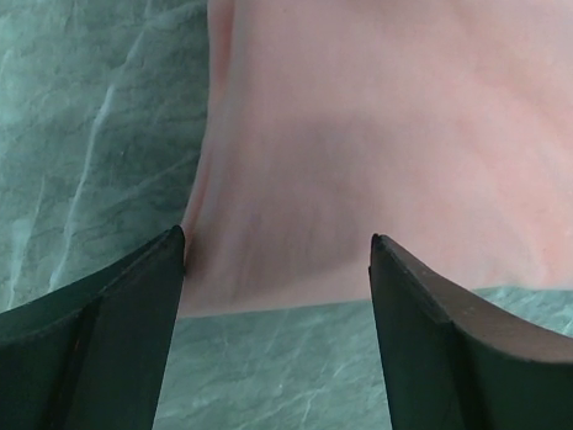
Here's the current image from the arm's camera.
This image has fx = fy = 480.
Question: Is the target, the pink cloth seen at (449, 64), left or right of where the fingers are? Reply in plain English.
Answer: To grasp the pink cloth seen at (449, 64), the jaws have to slide right.

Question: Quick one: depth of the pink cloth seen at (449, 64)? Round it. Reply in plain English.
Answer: The pink cloth seen at (449, 64) is at a depth of 7 inches.

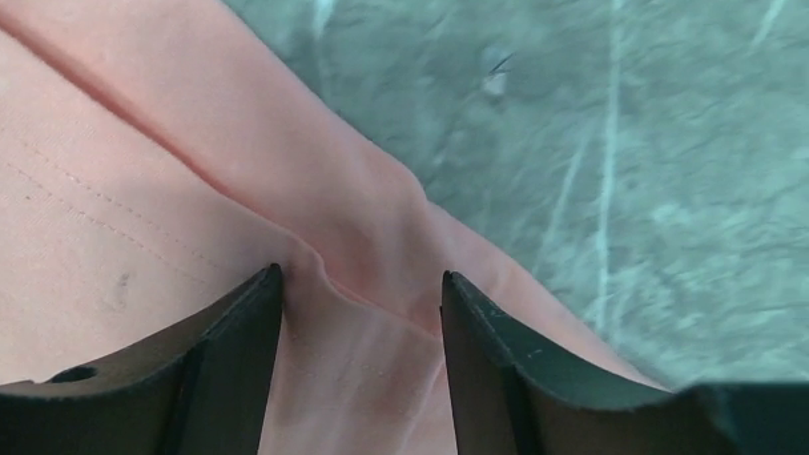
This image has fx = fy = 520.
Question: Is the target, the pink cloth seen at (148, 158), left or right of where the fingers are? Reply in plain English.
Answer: To grasp the pink cloth seen at (148, 158), the jaws have to slide left.

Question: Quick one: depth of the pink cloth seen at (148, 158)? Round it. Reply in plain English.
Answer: The pink cloth seen at (148, 158) is at a depth of 5 inches.

